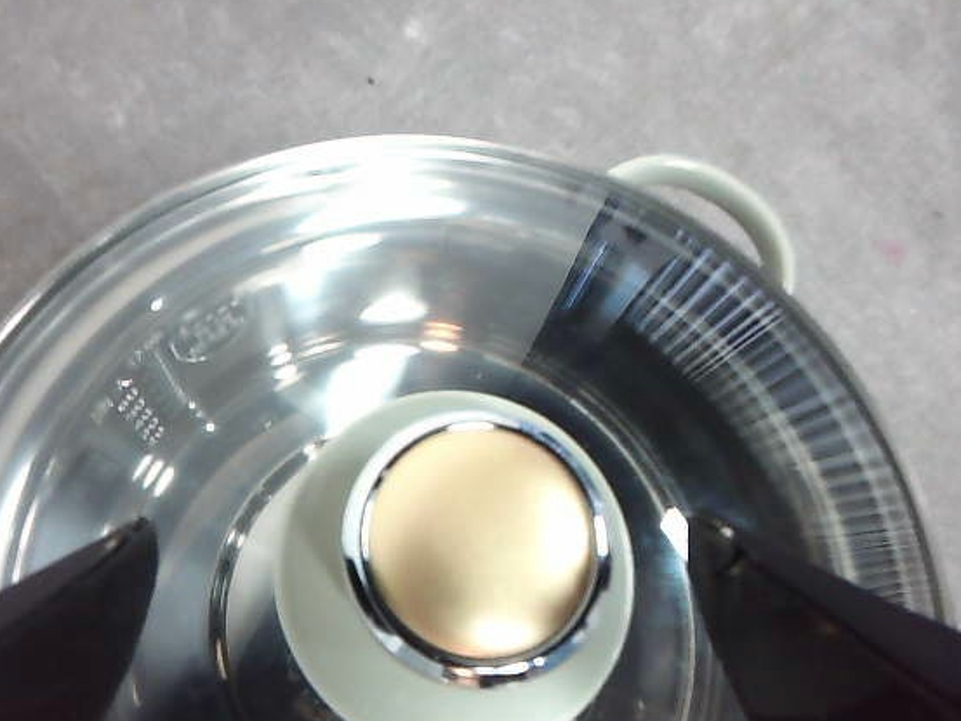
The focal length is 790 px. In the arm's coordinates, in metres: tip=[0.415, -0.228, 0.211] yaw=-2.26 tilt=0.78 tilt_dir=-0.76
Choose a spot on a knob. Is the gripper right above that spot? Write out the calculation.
Knob: pixel (475, 568)
Where the gripper would land: (422, 538)
Gap right in the picture ≈ 0.009 m
Gap up in the picture ≈ -0.005 m
Picture right, in the arm's axes = (cos(yaw), sin(yaw)) = (cos(-2.26), sin(-2.26)) = (-0.636, -0.772)
Picture up, in the arm's axes = (-sin(yaw), cos(yaw)) = (0.772, -0.636)
Move = gap right * picture right + gap up * picture up = 0.009 * (-0.636, -0.772) + (-0.005) * (0.772, -0.636) = (-0.010, -0.004) m
New position = tip + move = (0.415, -0.228) + (-0.010, -0.004) = (0.405, -0.232) m
Length of the move = sqrt((-0.010)^2 + (-0.004)^2) = 0.011 m
Lined up (within 0.02 m)? 0.011 < 0.02, so yes
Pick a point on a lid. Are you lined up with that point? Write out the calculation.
Lid: pixel (237, 344)
Where the gripper would land: (422, 538)
Gap right in the picture ≈ -0.048 m
Gap up in the picture ≈ 0.074 m
Picture right, in the arm's axes = (cos(yaw), sin(yaw)) = (cos(-2.26), sin(-2.26)) = (-0.636, -0.772)
Picture up, in the arm's axes = (-sin(yaw), cos(yaw)) = (0.772, -0.636)
Move = gap right * picture right + gap up * picture up = -0.048 * (-0.636, -0.772) + 0.074 * (0.772, -0.636) = (0.088, -0.010) m
New position = tip + move = (0.415, -0.228) + (0.088, -0.010) = (0.503, -0.238) m
Length of the move = sqrt(0.088^2 + (-0.010)^2) = 0.089 m
Lined up (within 0.02 m)? 0.089 >= 0.02, so no
